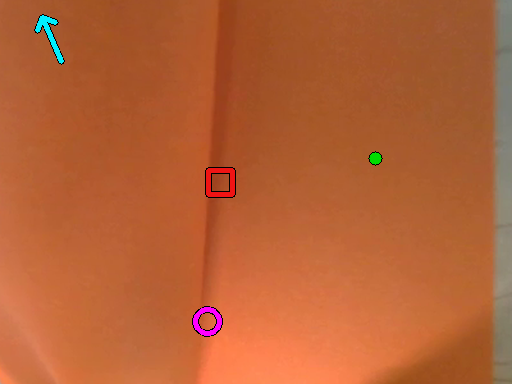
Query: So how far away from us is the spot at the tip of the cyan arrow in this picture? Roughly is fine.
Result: The z-distance from the camera to the spot at the tip of the cyan arrow is 4 centimeters.
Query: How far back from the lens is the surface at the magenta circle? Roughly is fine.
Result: The distance between the lens and the surface at the magenta circle is 7 centimeters.
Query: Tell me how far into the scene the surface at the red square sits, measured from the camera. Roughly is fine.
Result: The distance from the camera to the surface at the red square is 5 centimeters.
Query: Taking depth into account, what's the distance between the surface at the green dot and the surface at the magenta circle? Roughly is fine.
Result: A straight line from the surface at the green dot to the surface at the magenta circle would be 3 centimeters long.
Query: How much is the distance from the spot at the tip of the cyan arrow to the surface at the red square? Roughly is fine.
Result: The distance from the spot at the tip of the cyan arrow to the surface at the red square is 2 centimeters.
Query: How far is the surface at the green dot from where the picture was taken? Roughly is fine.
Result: The depth at the surface at the green dot is 5 centimeters.
